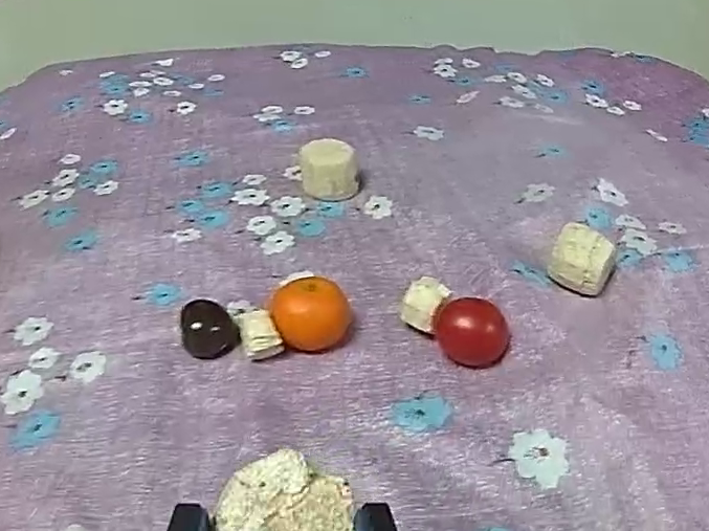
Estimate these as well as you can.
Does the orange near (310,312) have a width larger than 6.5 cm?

No.

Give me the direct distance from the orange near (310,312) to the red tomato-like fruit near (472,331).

Roughly 6.9 cm in a straight line.

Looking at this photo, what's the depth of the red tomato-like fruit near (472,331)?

Around 25.7 cm.

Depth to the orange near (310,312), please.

Somewhere near 27.2 cm.

